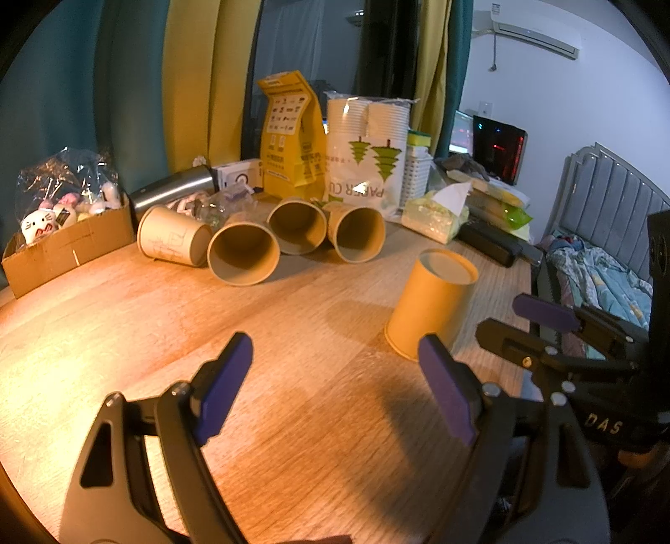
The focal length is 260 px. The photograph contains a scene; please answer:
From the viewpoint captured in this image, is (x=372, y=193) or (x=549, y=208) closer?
(x=372, y=193)

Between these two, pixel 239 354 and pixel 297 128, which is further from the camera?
pixel 297 128

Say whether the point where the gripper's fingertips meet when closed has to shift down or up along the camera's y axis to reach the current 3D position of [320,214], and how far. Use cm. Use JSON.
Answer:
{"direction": "up", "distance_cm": 10.5}

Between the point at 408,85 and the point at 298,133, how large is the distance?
0.908m

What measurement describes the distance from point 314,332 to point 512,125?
2.109 m

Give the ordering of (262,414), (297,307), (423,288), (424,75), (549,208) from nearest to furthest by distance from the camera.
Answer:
1. (262,414)
2. (423,288)
3. (297,307)
4. (424,75)
5. (549,208)

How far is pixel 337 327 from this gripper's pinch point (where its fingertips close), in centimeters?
10.0

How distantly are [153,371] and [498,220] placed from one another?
24.71 inches

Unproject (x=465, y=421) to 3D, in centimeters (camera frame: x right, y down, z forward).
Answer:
(4.1, 4.7, 6.2)

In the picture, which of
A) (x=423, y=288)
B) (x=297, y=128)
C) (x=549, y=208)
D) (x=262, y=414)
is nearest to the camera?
(x=262, y=414)

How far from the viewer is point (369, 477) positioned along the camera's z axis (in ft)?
0.387

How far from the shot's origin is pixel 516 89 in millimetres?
1295

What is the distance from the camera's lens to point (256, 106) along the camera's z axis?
485 millimetres

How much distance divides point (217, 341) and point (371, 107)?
1.339ft

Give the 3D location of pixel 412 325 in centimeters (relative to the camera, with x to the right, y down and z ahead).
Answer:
(6.3, 4.4, 19.4)

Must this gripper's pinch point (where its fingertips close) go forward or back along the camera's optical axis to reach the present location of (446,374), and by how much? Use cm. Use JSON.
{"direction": "back", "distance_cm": 4.9}

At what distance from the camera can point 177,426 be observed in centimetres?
5.4

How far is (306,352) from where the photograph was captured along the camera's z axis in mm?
202

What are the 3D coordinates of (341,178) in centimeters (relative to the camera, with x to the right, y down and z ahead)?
(1.4, -16.2, 43.1)

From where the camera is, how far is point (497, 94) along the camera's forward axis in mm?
1415

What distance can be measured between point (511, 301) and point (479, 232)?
14.7cm

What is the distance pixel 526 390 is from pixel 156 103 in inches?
24.25

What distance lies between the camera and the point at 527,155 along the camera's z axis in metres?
1.483

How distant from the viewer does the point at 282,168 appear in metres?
0.457

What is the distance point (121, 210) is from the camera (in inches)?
11.02

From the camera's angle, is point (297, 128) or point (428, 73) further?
point (428, 73)

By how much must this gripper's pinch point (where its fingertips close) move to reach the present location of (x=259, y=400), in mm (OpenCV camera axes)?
(-52, 56, 28)
